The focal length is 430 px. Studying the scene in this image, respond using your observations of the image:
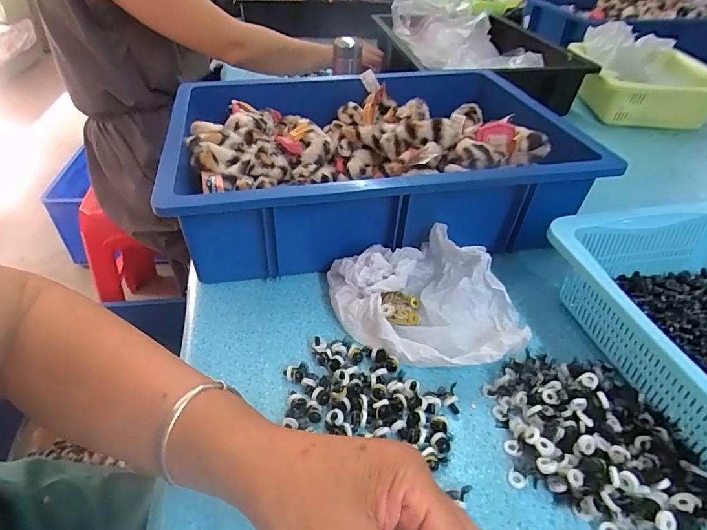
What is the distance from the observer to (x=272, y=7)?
110.5 centimetres

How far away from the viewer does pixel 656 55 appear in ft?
3.37

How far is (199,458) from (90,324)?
12.8 centimetres

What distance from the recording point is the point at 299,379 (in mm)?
354

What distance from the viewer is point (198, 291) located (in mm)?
427

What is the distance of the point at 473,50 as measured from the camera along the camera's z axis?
76.1 centimetres

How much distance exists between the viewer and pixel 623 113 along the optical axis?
837mm

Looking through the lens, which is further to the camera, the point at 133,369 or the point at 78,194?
the point at 78,194

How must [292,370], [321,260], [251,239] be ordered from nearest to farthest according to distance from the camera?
[292,370], [251,239], [321,260]

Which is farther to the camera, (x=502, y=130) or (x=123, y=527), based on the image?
(x=502, y=130)

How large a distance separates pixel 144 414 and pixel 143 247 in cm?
82.1

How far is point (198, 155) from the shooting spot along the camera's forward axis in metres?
0.44

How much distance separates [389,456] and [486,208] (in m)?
0.30

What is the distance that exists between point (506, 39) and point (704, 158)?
17.65 inches

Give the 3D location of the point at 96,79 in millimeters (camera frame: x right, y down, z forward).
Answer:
(-449, -324, 715)

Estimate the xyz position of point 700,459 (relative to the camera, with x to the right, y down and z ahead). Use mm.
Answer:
(239, 135, 319)

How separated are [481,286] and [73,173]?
60.01 inches

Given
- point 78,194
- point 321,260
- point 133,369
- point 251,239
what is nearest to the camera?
point 133,369

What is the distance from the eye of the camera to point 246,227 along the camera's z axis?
0.39 meters

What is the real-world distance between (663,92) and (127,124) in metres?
0.98

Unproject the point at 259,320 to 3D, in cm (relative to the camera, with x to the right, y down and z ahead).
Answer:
(-9.1, 5.3, 40.4)

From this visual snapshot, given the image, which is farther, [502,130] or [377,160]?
[377,160]

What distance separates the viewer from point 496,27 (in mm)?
977
